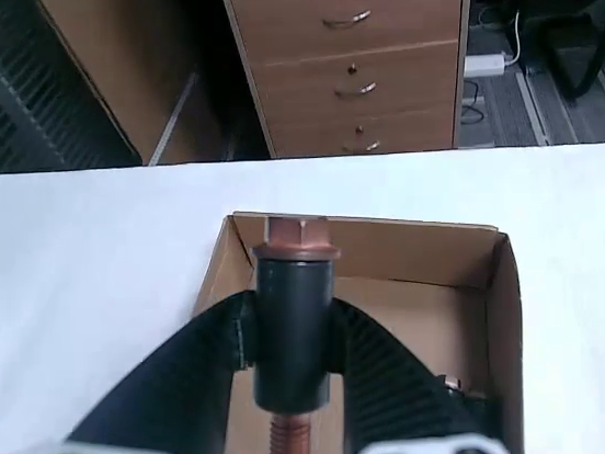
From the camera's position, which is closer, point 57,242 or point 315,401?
point 315,401

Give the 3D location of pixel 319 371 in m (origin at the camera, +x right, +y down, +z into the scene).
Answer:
(0.004, 0.036, 0.122)

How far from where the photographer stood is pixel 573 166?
41.1 centimetres

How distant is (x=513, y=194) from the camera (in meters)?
0.403

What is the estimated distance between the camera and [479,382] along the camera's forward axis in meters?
0.305

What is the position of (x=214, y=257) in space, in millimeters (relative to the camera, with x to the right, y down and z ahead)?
(-62, 21, 350)

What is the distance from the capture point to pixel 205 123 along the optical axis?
1506 mm

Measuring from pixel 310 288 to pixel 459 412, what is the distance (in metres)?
0.046

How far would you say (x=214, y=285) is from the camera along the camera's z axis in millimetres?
349

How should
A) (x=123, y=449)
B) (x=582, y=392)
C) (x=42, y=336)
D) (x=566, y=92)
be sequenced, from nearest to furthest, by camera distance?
(x=123, y=449), (x=582, y=392), (x=42, y=336), (x=566, y=92)

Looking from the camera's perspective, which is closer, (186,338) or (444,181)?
(186,338)

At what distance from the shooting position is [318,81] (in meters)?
1.240

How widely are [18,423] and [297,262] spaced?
33.5cm

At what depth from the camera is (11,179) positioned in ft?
1.823

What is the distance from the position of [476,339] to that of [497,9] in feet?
6.431

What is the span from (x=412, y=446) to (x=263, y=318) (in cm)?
5.2

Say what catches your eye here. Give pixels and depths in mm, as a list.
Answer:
- black sleeve [290,338]: 119 mm
- copper bolt [297,235]: 118 mm
- box [388,237]: 328 mm

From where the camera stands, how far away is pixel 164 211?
47.2 cm
